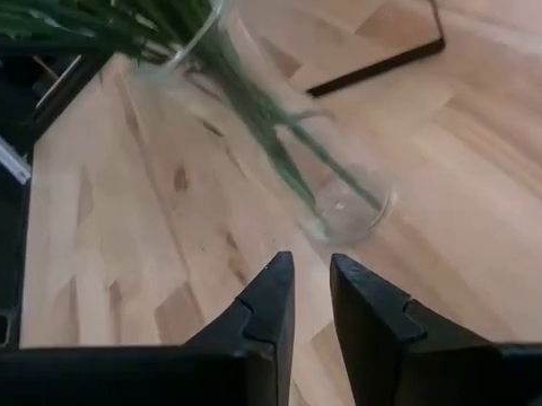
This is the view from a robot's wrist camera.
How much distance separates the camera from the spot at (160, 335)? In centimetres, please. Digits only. 27.1
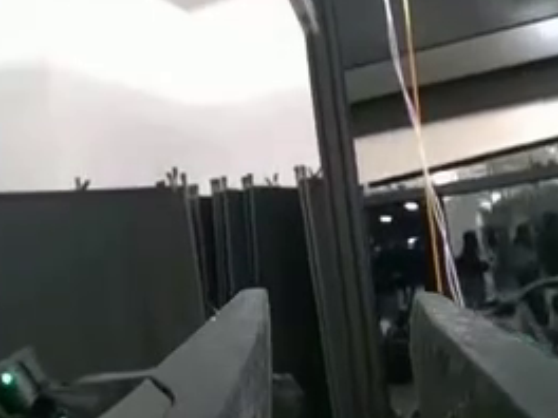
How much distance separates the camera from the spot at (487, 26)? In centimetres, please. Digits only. 358.3
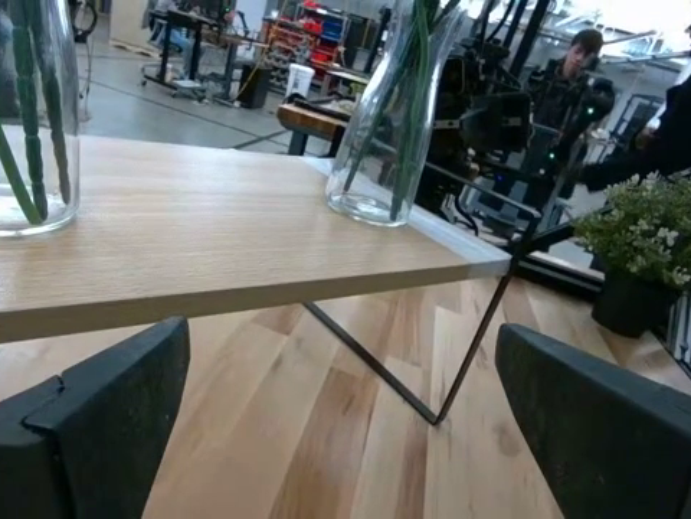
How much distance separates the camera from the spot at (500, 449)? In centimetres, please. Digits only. 37.3
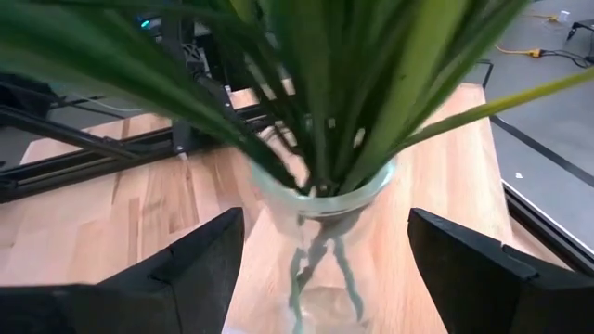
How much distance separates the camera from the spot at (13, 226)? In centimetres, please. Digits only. 46.2
